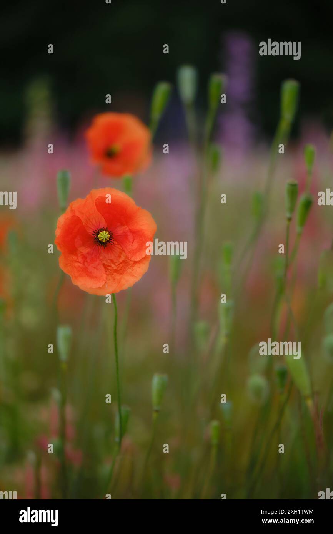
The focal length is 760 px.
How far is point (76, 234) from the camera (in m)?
0.479
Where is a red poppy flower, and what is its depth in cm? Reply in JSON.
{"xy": [104, 241], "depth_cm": 49.1}
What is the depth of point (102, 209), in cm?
48.2
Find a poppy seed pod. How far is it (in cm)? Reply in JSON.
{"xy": [300, 375], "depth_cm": 48.5}
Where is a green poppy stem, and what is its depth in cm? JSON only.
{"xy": [117, 365], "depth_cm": 45.9}
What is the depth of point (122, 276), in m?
0.472
